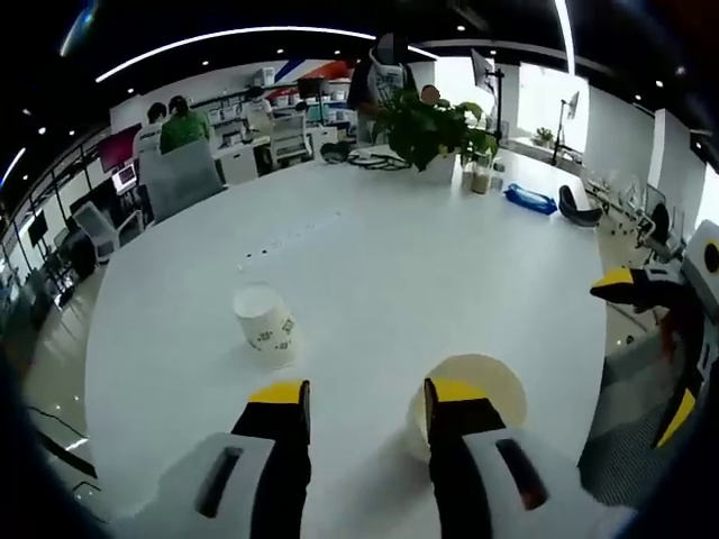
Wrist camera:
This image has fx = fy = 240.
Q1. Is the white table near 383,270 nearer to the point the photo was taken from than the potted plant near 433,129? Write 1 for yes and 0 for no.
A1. 1

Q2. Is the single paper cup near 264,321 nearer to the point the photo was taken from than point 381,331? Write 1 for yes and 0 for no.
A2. 1

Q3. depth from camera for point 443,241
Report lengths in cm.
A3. 43.5 centimetres

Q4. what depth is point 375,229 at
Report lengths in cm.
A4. 47.8 centimetres

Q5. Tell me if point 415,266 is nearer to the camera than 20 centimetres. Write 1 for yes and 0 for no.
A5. 0

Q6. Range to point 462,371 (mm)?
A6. 127 millimetres

